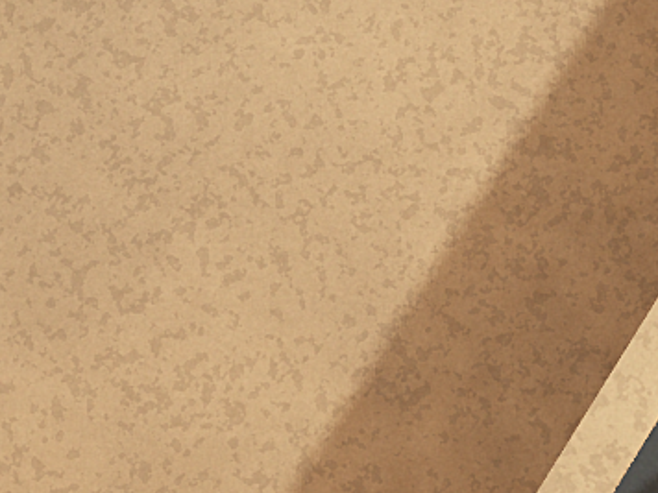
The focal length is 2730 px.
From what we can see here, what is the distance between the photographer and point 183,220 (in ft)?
2.262

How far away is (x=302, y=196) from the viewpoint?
0.690 m

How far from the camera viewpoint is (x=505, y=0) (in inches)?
27.49

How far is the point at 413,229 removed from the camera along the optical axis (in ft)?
2.254

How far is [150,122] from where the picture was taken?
695mm

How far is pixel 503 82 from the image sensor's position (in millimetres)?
694
